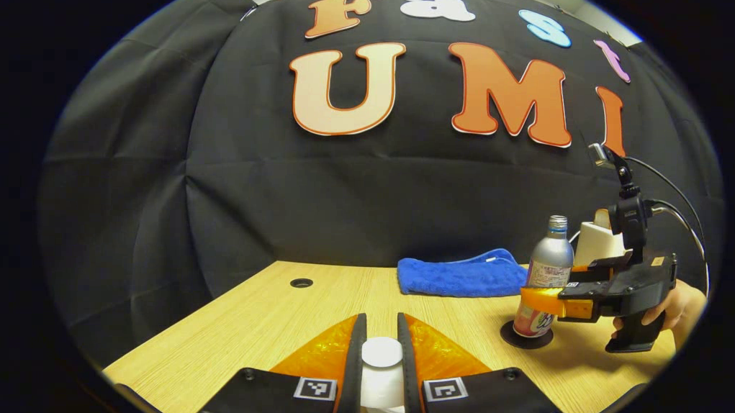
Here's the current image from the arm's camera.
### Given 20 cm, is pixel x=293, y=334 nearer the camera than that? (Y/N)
N

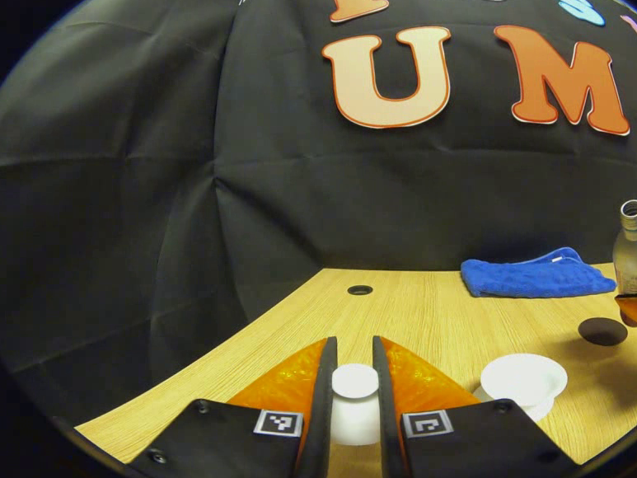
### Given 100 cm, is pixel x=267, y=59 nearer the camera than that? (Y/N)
Y

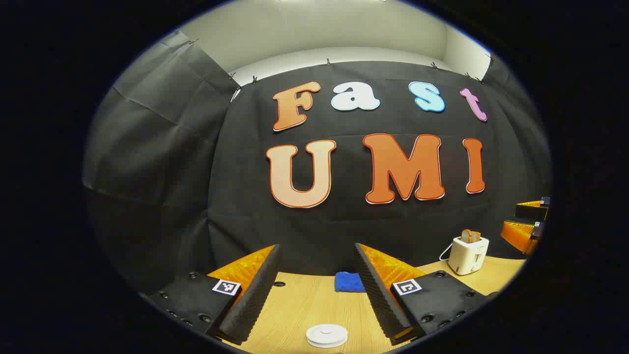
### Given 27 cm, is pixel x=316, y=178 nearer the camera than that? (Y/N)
N

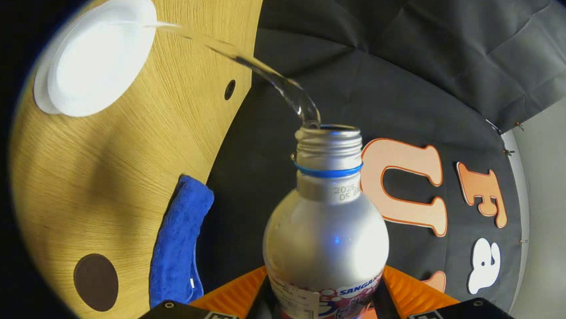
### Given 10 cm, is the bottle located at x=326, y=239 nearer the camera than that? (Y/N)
Y

